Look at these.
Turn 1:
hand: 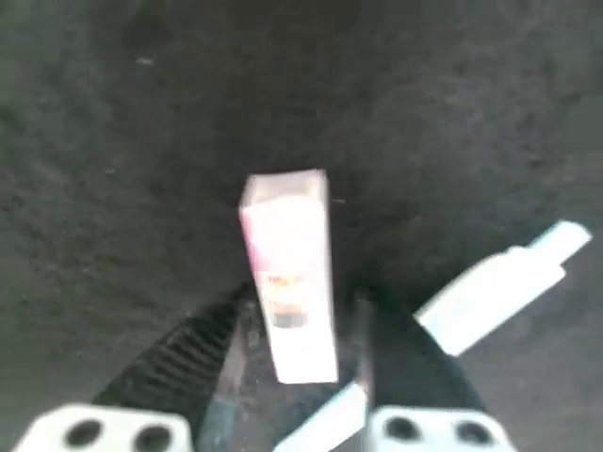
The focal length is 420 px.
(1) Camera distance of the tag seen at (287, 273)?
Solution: 122 millimeters
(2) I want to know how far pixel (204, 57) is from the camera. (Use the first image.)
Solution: 99 millimeters
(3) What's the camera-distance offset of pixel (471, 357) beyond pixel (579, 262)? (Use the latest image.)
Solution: 26 millimeters
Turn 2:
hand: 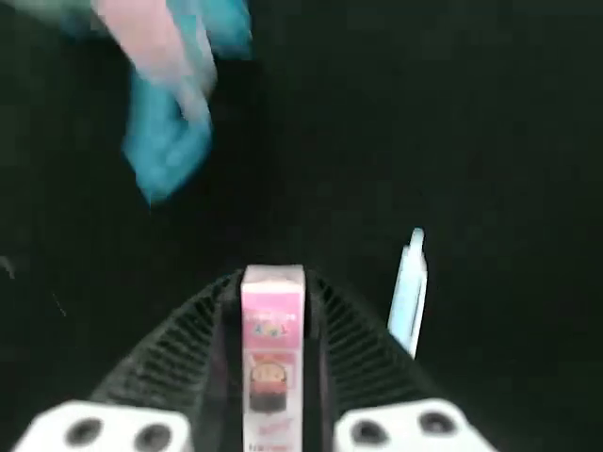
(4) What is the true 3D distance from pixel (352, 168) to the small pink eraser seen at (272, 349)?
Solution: 116 millimeters
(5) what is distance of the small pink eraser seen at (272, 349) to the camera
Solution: 123 millimeters
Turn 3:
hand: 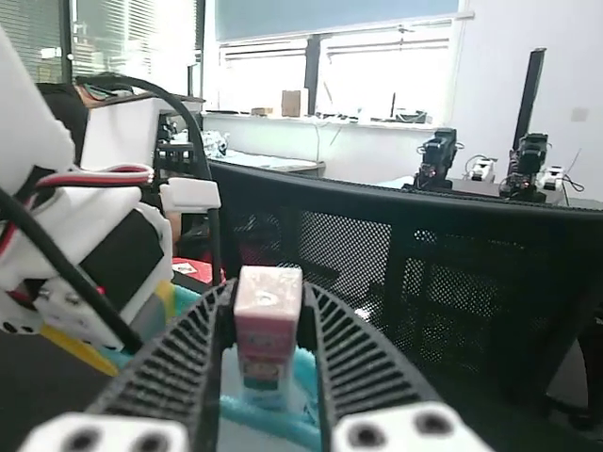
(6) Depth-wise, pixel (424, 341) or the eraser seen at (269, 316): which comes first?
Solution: the eraser seen at (269, 316)
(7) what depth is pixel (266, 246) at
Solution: 556 millimeters
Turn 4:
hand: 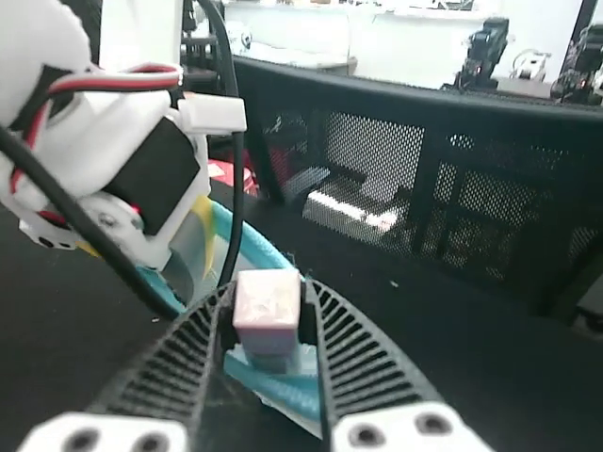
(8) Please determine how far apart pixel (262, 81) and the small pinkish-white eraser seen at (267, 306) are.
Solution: 413 millimeters
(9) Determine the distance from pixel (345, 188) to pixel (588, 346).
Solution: 294 millimeters
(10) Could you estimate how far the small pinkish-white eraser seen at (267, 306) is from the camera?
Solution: 122 millimeters
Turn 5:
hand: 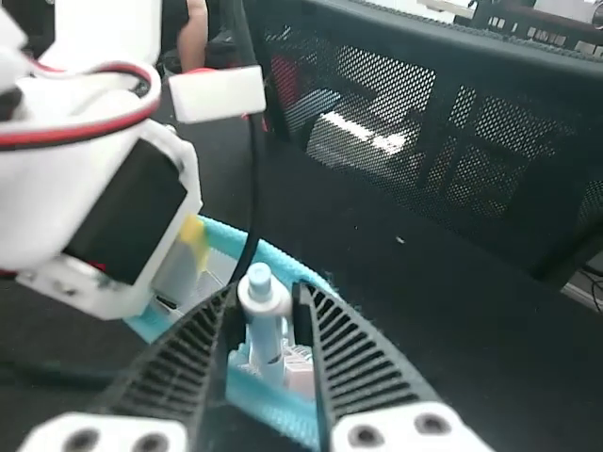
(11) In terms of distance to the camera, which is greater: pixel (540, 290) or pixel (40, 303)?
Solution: pixel (540, 290)
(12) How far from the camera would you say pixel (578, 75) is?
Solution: 313 millimeters
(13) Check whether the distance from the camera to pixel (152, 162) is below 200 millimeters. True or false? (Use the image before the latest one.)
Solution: true
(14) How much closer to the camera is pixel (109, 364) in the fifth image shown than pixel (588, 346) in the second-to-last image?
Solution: 64 millimeters
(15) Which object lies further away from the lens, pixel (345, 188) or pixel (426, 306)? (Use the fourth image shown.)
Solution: pixel (345, 188)
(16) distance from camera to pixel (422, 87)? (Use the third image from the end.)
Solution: 2255 millimeters
